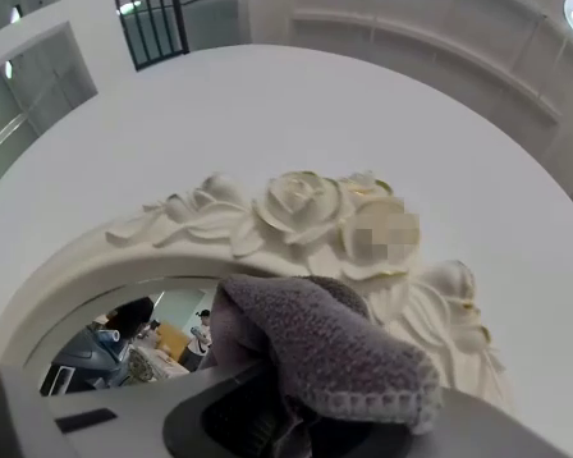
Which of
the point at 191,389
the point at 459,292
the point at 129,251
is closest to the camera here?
the point at 191,389

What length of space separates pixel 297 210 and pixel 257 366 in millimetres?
84

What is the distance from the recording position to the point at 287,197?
0.111 metres

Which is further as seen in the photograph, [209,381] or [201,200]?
[201,200]

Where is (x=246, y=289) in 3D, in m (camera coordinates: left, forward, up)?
(0.020, 0.092, -0.030)

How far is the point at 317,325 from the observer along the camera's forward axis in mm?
66

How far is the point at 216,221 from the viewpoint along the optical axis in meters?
0.118

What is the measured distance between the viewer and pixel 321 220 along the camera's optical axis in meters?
0.105

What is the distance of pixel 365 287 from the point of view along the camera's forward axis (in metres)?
0.093

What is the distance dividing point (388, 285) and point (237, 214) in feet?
0.314

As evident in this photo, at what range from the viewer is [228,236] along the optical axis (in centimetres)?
11.5

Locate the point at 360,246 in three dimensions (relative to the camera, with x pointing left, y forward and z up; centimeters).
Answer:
(-3.9, 9.8, -0.8)

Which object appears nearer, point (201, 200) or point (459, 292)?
point (459, 292)

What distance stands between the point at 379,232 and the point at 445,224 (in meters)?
0.067

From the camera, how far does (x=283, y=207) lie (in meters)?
0.110

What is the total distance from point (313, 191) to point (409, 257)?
64 millimetres

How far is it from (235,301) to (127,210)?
0.418ft

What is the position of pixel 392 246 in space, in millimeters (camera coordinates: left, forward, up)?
(-55, 94, -8)

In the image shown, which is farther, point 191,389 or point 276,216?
point 276,216

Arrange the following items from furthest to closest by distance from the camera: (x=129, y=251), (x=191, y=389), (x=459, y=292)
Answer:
(x=129, y=251) → (x=459, y=292) → (x=191, y=389)

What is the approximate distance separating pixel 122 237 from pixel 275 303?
0.414ft

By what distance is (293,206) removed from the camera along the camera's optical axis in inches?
4.30

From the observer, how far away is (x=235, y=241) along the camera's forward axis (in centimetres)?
11.4
